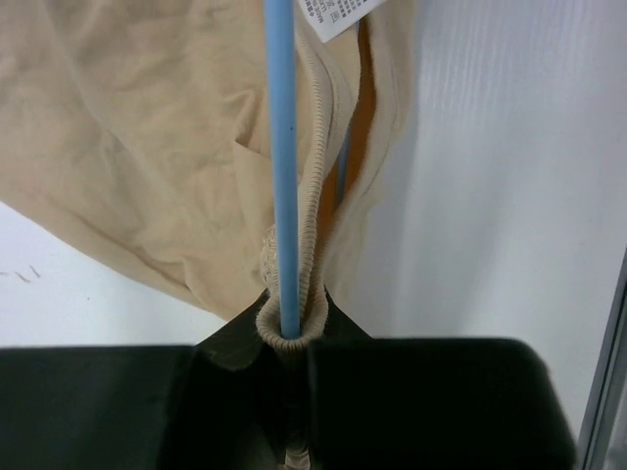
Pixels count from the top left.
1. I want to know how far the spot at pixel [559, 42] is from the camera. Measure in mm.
approximately 226 mm
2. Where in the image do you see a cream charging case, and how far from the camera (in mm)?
no cream charging case visible
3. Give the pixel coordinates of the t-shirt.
[137, 146]
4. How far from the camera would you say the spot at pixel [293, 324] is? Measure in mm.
approximately 92 mm
